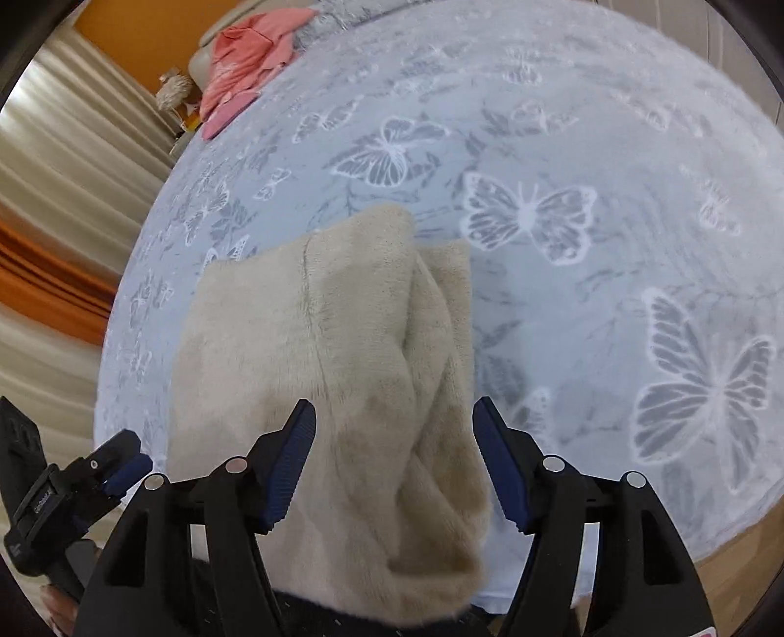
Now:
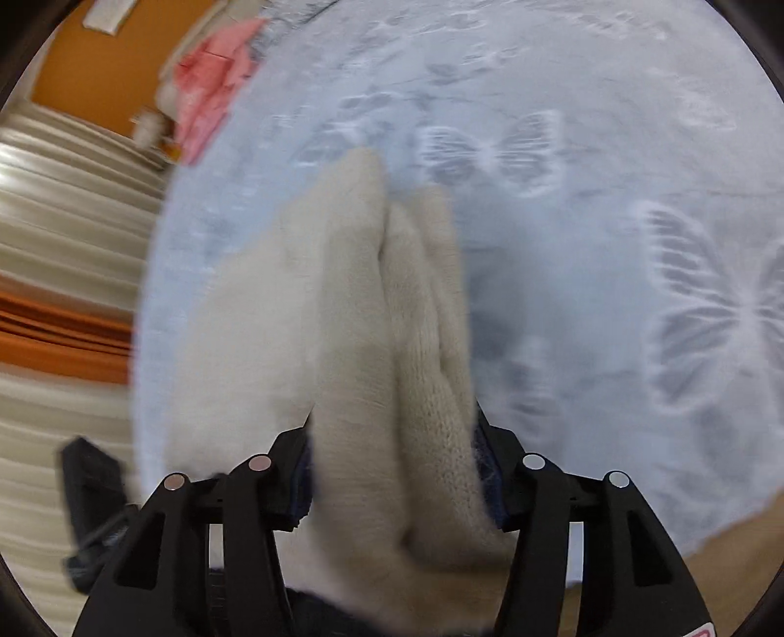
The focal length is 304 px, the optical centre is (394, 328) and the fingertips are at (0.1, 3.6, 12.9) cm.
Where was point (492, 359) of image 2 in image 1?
[501, 399]
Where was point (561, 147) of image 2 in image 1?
[591, 224]
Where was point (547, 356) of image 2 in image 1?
[547, 404]
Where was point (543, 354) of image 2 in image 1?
[543, 402]
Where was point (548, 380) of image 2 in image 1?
[545, 424]
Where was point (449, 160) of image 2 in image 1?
[491, 211]
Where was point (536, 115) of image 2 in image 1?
[575, 189]
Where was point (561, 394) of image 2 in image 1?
[556, 436]
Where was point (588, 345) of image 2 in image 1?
[586, 401]
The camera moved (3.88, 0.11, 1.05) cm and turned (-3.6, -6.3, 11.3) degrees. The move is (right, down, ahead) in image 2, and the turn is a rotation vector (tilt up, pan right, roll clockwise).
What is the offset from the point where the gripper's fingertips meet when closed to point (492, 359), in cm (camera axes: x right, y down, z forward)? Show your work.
Match in image 1: (501, 399)
Lens distortion: too large to triangulate
Depth ≈ 15.4 cm
Right of the camera ≈ 5.2 cm
Down from the camera ≈ 1.6 cm
From the fingertips = (right, down, depth) - fingertips = (5.2, 1.6, 15.4) - (0.1, 3.6, 12.9) = (5.1, -2.0, 2.5) cm
Would closing now pinch that exact spot? no
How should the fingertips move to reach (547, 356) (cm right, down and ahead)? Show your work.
Match in image 1: (547, 404)
Lens distortion: too large to triangulate
Depth ≈ 13.9 cm
Right of the camera ≈ 7.7 cm
Down from the camera ≈ 1.4 cm
From the fingertips = (right, down, depth) - fingertips = (7.7, 1.4, 13.9) - (0.1, 3.6, 12.9) = (7.6, -2.2, 1.0) cm
Would closing now pinch that exact spot? no
